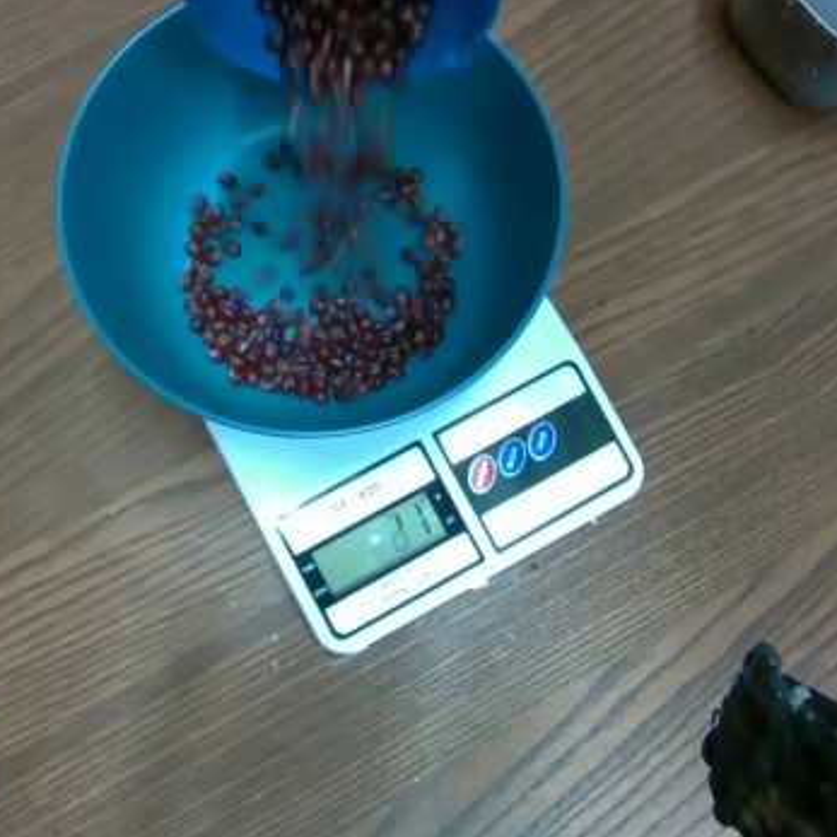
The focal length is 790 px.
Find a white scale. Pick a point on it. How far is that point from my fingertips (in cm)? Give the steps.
Where the fingertips would meet: at (352, 704), depth ≈ 9.5 cm
White scale: at (408, 507), depth ≈ 31.8 cm
Ahead = object depth − fingertip depth = 31.8 − 9.5 = 22.3 cm
Right of the fingertips ≈ 2.1 cm
Down from the fingertips ≈ -0.1 cm
Total distance = √(ahead² + right² + down²) = √(22.3² + 2.1² + (-0.1)²) = 22.4 cm
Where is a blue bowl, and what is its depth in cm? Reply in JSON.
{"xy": [182, 114], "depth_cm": 30.2}
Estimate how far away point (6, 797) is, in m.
0.311
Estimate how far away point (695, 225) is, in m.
0.365
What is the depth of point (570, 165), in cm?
37.1
